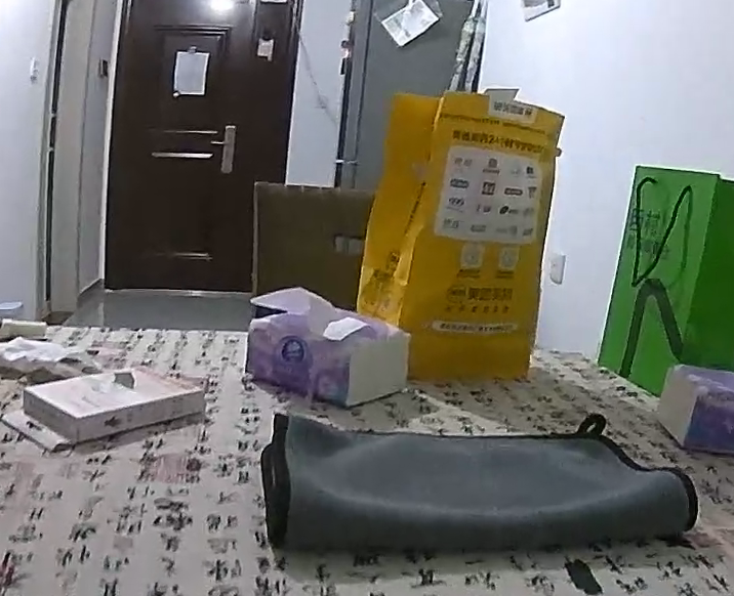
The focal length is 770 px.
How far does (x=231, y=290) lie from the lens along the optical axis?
4941 millimetres

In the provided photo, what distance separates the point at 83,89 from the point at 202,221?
3.911ft

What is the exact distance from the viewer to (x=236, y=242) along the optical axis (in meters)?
4.962

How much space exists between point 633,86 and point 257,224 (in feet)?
3.443

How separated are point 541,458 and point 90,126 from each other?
177.01 inches

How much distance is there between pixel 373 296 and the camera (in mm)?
859

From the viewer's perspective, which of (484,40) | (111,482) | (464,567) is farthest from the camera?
(484,40)

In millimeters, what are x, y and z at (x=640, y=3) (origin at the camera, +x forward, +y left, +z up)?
(1811, -691, 795)

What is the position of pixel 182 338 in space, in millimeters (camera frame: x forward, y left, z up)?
(915, 224, -45)

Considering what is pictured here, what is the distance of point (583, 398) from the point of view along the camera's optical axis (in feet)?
2.626

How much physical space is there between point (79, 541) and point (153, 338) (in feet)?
1.654

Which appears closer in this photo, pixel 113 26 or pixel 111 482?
pixel 111 482

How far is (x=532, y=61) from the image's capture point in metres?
2.640

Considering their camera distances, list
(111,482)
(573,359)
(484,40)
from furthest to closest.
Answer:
(484,40) > (573,359) > (111,482)

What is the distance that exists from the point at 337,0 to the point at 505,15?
2147 millimetres

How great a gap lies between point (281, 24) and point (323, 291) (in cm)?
378.1

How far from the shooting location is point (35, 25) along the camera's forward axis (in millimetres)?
3130

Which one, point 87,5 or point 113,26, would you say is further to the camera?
point 113,26

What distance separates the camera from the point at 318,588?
15.39 inches

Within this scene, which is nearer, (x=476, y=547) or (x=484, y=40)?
(x=476, y=547)

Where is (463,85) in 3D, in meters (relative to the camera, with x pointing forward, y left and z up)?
(3.342, -0.422, 0.966)

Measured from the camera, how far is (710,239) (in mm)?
798

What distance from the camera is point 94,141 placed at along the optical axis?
4.580m
